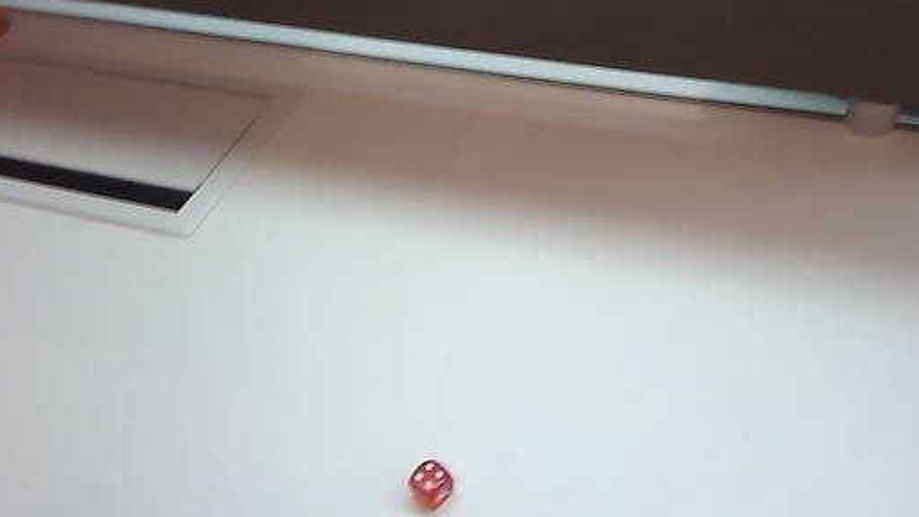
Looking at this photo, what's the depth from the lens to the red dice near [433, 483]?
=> Somewhere near 28.9 cm.
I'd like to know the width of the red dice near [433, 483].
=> Around 1.6 cm across.
